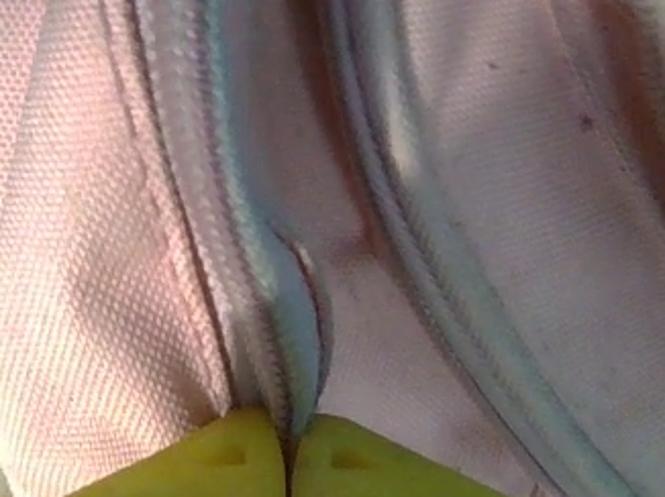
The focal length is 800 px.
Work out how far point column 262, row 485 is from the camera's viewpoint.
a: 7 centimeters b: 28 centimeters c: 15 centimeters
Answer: a
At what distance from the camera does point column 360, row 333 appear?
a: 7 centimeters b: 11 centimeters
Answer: b
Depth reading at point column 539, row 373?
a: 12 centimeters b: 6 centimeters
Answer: a
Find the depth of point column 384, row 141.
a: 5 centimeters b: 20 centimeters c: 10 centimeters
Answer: c
